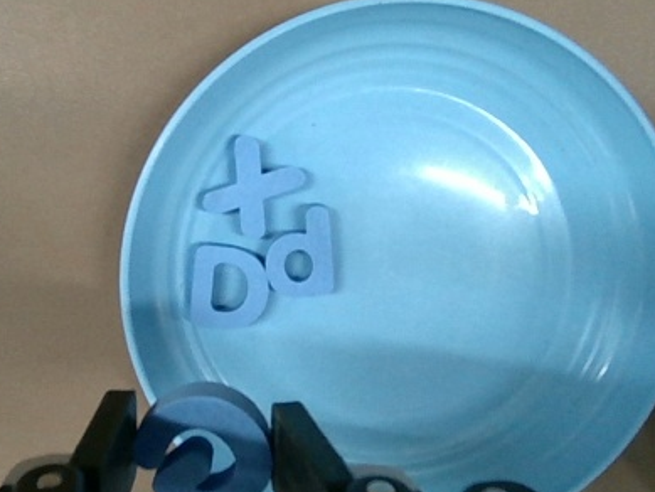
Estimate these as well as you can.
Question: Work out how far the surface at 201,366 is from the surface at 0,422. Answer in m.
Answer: about 0.087 m

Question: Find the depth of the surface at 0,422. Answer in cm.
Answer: about 25.2 cm

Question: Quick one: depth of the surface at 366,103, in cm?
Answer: about 24.1 cm

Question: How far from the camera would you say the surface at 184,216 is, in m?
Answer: about 0.235 m

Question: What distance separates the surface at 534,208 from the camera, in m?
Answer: about 0.254 m

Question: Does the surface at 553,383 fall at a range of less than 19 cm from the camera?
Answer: no

